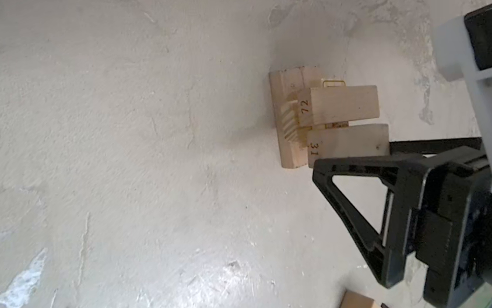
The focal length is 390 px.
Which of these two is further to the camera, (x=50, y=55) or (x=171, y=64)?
(x=171, y=64)

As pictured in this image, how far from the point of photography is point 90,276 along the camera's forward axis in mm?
247

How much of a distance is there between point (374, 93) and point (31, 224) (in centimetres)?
24.6

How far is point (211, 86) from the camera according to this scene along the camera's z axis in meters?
0.287

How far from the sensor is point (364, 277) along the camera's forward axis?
1.290ft

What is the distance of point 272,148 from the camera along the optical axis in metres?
0.323

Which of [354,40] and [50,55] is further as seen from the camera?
[354,40]

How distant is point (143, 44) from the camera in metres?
0.256

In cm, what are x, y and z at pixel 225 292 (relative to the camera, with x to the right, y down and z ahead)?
(-1.4, 8.8, 30.2)

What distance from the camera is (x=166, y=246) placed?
273 millimetres

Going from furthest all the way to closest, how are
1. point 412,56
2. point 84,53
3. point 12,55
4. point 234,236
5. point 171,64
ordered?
point 412,56 → point 234,236 → point 171,64 → point 84,53 → point 12,55

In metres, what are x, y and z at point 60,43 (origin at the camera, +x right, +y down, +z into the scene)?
(-0.109, -0.062, 0.227)

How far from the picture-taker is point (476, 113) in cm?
20.5

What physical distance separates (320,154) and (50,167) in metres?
0.166

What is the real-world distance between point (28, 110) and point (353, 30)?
29.8 cm

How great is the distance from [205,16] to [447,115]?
0.362 meters

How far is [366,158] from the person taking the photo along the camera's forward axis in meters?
0.234

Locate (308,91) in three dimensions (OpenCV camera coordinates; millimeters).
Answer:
(43, -42, 271)

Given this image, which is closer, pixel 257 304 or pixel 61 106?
pixel 61 106

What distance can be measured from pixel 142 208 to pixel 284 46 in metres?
0.167

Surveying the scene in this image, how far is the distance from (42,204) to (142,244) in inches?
2.51

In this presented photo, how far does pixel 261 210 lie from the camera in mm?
318

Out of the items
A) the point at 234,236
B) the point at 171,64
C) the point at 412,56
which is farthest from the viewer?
the point at 412,56
